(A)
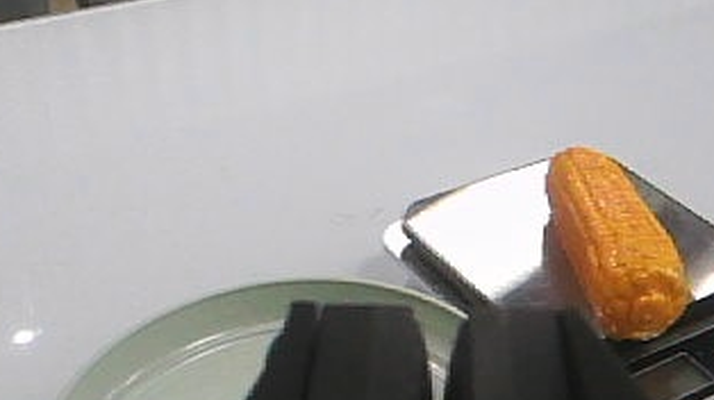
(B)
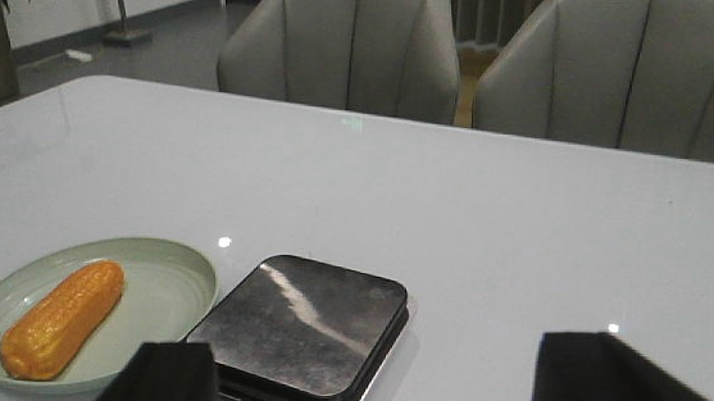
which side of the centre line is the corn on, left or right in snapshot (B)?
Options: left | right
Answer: left
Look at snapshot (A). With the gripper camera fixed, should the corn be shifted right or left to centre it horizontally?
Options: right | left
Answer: left
